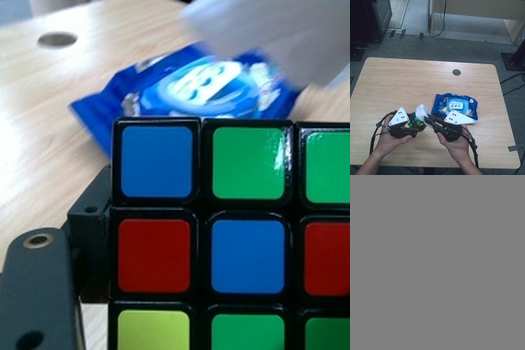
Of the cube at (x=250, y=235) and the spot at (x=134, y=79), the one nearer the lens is the cube at (x=250, y=235).
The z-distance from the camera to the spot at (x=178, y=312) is 7.2 cm.
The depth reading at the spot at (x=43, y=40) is 42.8 cm.
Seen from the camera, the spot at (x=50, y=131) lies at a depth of 29.3 cm.
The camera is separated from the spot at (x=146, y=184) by 7.6 cm.
